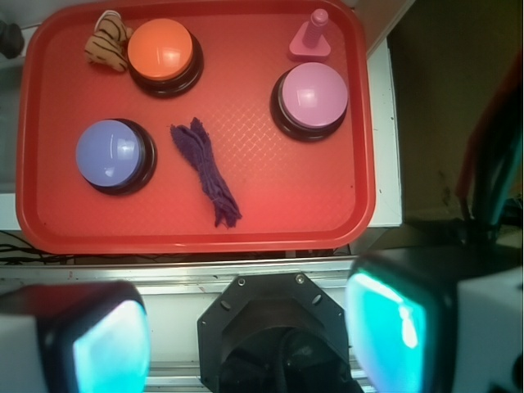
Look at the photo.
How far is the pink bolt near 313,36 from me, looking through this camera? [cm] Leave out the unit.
26.8
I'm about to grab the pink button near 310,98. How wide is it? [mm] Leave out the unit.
68
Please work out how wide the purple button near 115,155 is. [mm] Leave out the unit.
68
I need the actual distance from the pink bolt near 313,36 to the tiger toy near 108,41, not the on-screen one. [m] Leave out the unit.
0.209
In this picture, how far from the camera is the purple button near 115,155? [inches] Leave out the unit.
10.3
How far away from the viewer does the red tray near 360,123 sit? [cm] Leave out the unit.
29.1
